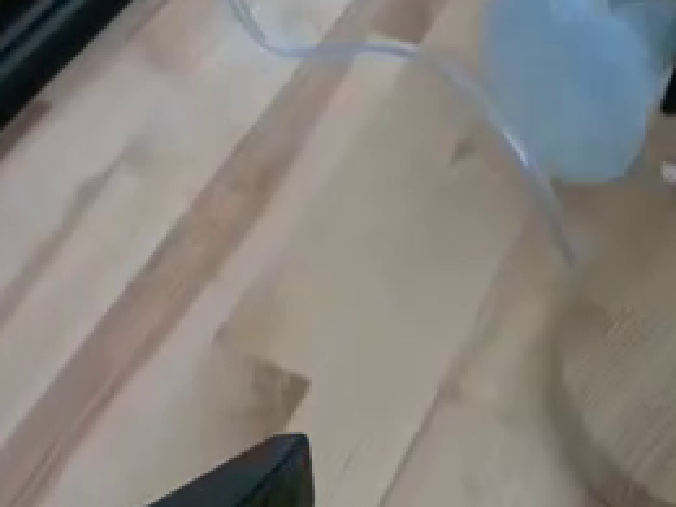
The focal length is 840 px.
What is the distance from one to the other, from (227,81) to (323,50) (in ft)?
0.168

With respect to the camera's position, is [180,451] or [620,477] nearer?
[620,477]

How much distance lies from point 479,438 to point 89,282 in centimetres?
17.8

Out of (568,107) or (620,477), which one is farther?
(568,107)

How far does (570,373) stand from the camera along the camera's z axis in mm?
292

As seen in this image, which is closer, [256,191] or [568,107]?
[568,107]

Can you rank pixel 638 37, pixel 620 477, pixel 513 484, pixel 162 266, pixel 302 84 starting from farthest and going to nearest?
1. pixel 302 84
2. pixel 162 266
3. pixel 638 37
4. pixel 513 484
5. pixel 620 477

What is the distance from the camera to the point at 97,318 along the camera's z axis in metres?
0.367

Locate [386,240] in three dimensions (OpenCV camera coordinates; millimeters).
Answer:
(22, -5, 375)

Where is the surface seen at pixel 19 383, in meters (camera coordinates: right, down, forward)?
(-0.123, 0.052, 0.353)

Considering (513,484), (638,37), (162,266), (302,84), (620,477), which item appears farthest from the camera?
(302,84)

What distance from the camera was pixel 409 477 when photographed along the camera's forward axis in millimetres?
311

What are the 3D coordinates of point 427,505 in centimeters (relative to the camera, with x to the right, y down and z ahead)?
(3.3, 9.3, 30.5)

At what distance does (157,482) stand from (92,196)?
14.4 cm

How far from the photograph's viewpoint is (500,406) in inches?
12.73

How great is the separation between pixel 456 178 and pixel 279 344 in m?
0.114

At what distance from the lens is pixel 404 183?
1.289 ft

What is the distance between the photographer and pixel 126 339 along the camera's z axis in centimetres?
36.0

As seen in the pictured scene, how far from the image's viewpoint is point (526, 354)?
335mm

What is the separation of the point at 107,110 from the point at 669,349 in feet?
0.947

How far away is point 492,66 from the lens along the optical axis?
0.384m

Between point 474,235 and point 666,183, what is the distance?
0.096 metres

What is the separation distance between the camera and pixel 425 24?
1.490 ft
